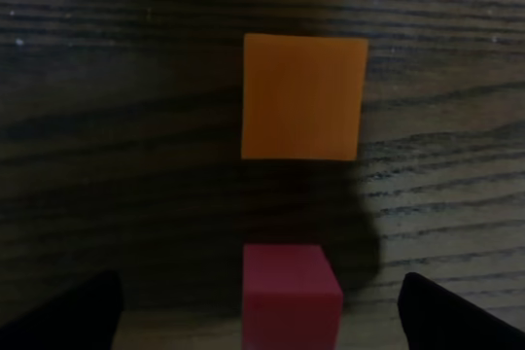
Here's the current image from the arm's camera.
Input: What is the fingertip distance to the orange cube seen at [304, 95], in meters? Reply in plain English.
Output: Straight-line range from the fingertips to the orange cube seen at [304, 95]: 0.061 m.
